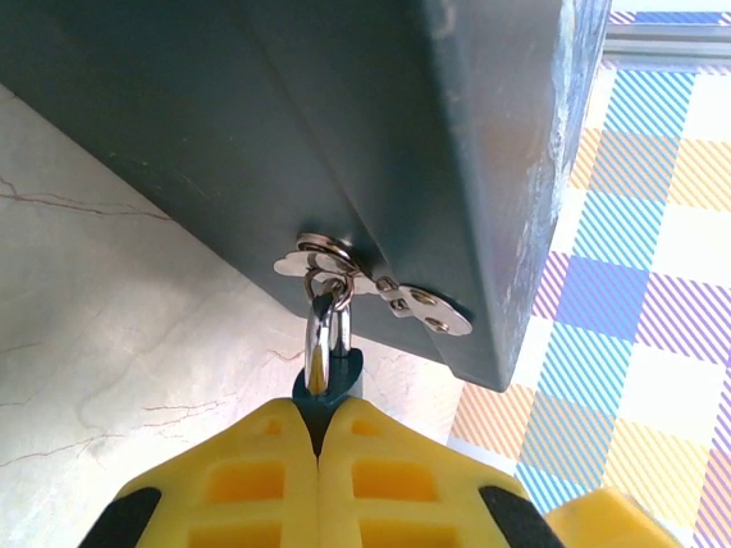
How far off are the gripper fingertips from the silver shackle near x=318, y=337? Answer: 1.8 cm
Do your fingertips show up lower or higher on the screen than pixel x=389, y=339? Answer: lower
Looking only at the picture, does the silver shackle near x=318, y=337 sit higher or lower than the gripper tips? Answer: higher
